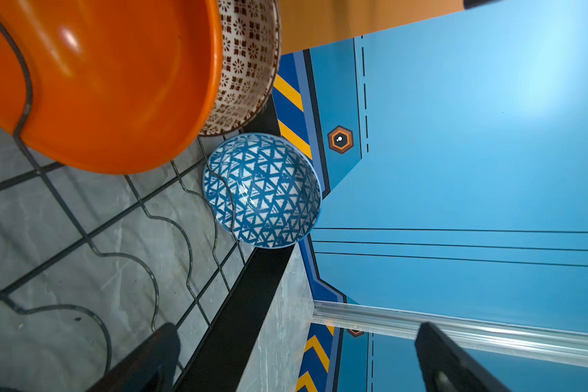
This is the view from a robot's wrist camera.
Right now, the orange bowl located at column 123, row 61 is 5.7 inches from the gripper tips.
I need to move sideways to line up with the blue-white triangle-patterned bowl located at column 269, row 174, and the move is 1.3 inches left.
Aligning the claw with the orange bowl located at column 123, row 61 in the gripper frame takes 3.4 inches left and 3.7 inches up.
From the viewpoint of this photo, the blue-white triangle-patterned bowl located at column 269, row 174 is 10.5 inches away.
